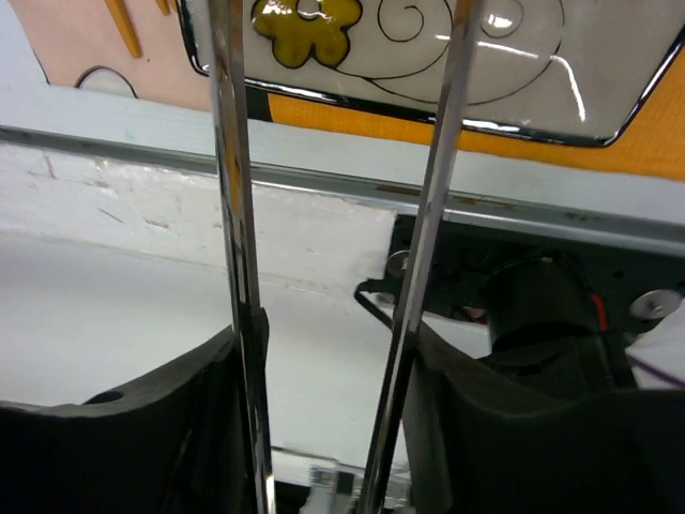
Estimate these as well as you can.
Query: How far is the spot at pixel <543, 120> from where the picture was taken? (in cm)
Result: roughly 20.1cm
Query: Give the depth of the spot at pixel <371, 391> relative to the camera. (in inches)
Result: roughly 17.8in
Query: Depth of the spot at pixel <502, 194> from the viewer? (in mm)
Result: roughly 254mm
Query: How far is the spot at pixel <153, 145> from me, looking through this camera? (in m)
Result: roughly 0.266m
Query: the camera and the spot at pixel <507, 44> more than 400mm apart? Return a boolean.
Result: false
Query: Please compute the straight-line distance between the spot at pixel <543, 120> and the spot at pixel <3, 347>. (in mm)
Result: roughly 640mm
